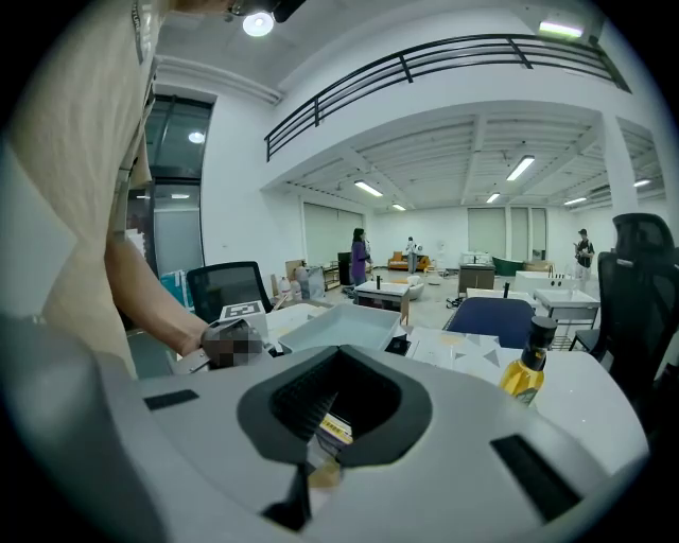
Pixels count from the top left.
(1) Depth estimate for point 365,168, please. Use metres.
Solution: 2.590 m
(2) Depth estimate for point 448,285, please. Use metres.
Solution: 3.753 m
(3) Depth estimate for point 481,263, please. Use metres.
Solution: 2.852 m
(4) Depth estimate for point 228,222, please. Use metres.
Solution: 2.590 m
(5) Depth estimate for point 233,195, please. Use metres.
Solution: 2.591 m
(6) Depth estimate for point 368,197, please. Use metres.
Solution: 5.099 m
